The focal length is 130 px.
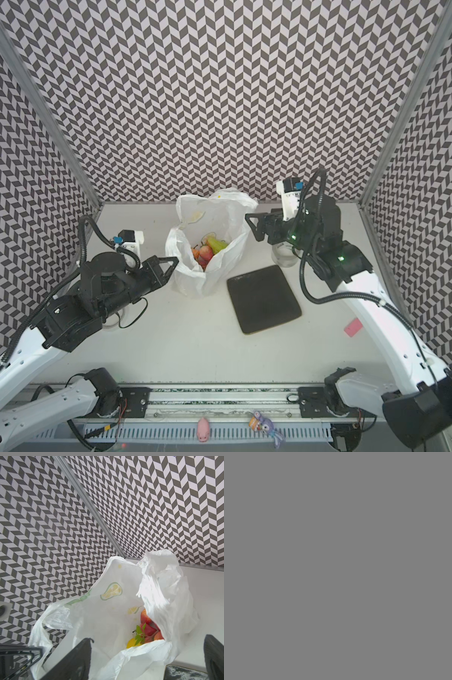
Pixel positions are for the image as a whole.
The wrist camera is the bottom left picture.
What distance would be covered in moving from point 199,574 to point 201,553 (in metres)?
0.084

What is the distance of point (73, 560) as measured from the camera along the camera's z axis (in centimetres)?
77.8

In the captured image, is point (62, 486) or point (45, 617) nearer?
point (45, 617)

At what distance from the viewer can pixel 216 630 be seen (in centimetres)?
32.0

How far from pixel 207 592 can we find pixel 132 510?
1.491 ft

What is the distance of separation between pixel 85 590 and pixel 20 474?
58.4 cm

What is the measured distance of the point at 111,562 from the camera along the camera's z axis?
34.7 cm

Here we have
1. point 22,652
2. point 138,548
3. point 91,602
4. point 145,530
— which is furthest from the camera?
point 138,548

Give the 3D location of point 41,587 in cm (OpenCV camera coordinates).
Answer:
(-33.3, 9.1, 70.4)

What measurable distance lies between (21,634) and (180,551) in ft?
2.672

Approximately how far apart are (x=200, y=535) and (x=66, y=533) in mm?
655

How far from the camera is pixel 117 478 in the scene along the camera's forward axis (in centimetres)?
51.5

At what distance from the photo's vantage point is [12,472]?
2.005ft

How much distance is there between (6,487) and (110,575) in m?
0.565

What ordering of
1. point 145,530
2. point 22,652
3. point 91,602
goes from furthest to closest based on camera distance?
point 145,530, point 91,602, point 22,652

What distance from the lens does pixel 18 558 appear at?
0.645 meters

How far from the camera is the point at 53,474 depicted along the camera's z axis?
68.1 cm

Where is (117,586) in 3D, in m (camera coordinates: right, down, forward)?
(0.020, 0.052, 0.369)

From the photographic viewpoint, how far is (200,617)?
0.369 metres

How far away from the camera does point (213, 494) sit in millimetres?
314

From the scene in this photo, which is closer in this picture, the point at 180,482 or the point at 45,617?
the point at 45,617

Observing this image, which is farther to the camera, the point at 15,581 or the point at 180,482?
the point at 15,581

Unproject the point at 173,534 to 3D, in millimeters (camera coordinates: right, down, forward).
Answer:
(266, -135, 499)
